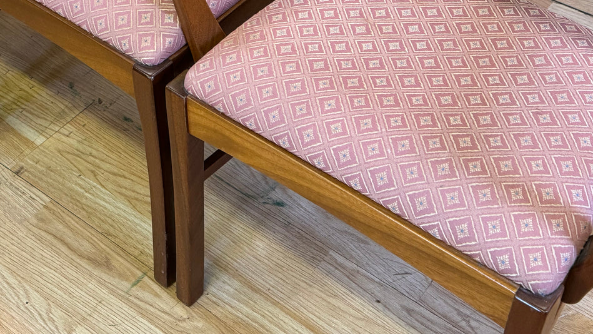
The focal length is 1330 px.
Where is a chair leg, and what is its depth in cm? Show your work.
Position in the image: (187, 202)
Endpoints: (179, 96), (192, 303)
Size in the image = √((192 - 179)² + (303 - 96)²) = 207 px
True size ≈ 28.7 cm
Depth = focal length × true size / size in the image = 1330 × 28.7 / 207 = 184.4 cm
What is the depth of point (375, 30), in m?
1.744
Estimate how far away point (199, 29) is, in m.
1.782
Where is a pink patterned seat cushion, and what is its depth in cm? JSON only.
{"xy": [441, 104], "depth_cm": 164.8}
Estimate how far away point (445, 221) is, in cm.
155.3
